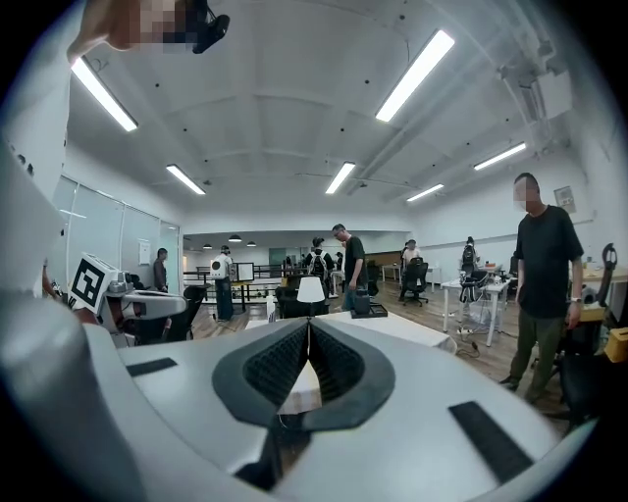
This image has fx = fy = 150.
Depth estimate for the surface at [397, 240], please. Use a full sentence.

In camera coordinates, the surface at [397, 240] has a depth of 612 cm.

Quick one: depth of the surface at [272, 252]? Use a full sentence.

The surface at [272, 252] appears at a camera distance of 582 cm.

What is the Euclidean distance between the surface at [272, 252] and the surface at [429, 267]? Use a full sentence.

The real-world distance between the surface at [272, 252] and the surface at [429, 267] is approximately 572 cm.

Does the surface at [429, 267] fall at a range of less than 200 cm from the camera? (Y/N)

N

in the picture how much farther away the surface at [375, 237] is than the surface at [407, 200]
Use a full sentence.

The camera's distance to the surface at [375, 237] is greater than its distance to the surface at [407, 200] by 221 cm.

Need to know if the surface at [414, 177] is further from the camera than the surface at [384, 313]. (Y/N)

Y

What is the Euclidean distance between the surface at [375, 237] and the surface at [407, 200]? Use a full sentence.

Measured in 3D, the distance from the surface at [375, 237] to the surface at [407, 200] is 245 cm.

